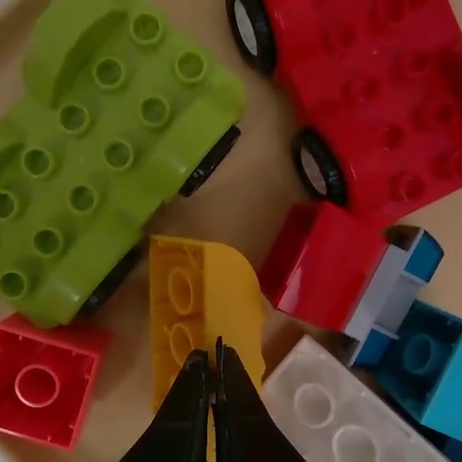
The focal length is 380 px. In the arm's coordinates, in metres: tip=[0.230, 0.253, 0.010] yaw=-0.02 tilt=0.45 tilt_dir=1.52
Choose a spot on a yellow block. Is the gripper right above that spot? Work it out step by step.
Yellow block: at (229, 294)
Spot straight below the gripper: (207, 348)
Offset right in the image ≈ 0.006 m
Offset up in the image ≈ 0.019 m
Image right, in the arm's axes = (cos(yaw), sin(yaw)) = (cos(-0.02), sin(-0.02)) = (1.000, -0.020)
Image up, in the arm's axes = (-sin(yaw), cos(yaw)) = (0.020, 1.000)
Move = offset right × image right + offset up × image up = 0.006 × (1.000, -0.020) + 0.019 × (0.020, 1.000) = (0.006, 0.019) m
Goal = tip + move = (0.230, 0.253) + (0.006, 0.019) = (0.236, 0.272) m
Length of the move = √(0.006² + 0.019²) = 0.01992 m
Lined up (within 0.02 m)? 0.01992 < 0.02, so yes
